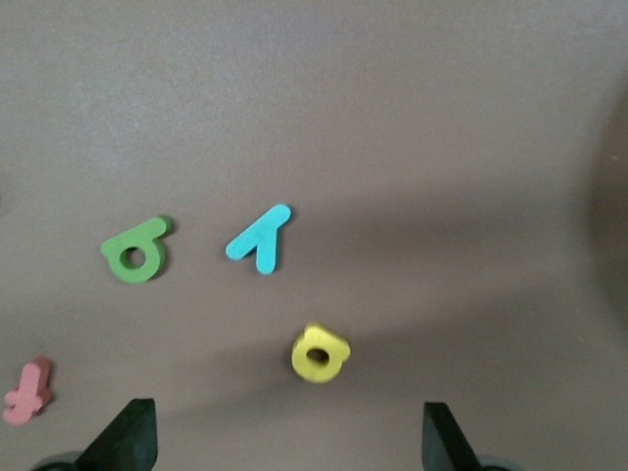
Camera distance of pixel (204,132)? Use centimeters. 20.8 centimeters
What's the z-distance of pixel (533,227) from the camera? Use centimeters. 21.4 centimeters
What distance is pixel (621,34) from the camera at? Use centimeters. 20.1 centimeters
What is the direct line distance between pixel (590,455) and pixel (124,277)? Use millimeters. 254 millimeters
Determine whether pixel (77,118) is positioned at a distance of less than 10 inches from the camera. Yes
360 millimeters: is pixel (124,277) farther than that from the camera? No
